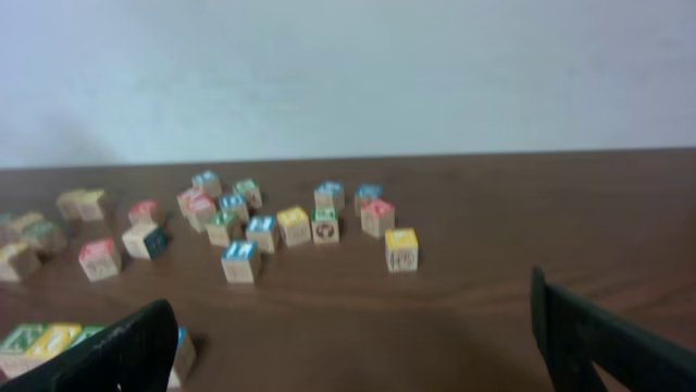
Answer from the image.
How much more must the gripper move forward for its fingers to be level with the yellow block @ (402, 240)? 23.5 cm
How much more must the gripper move forward for its fingers to be level with the cube @ (240, 256)? 22.1 cm
Find the left/right offset of the yellow block @ (402, 240) relative to the tips of the gripper. right: 5.7 cm
Is the target, the cube @ (240, 256), left or right of where the fingers are? left
